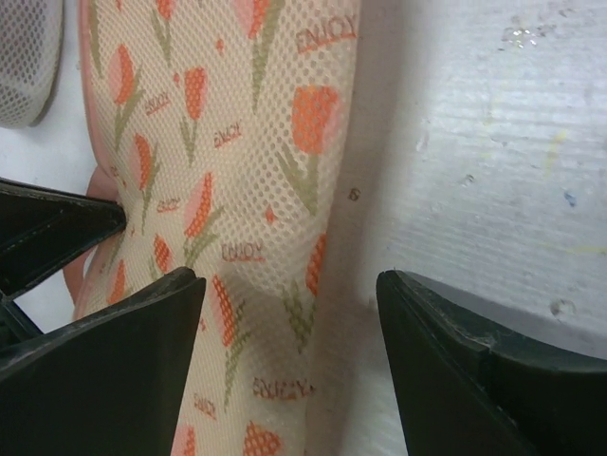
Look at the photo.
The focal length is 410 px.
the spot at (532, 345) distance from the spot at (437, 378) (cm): 2
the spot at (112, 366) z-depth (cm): 8
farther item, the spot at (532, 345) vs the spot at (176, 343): spot at (176, 343)
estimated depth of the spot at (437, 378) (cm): 9
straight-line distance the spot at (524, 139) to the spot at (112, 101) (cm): 18
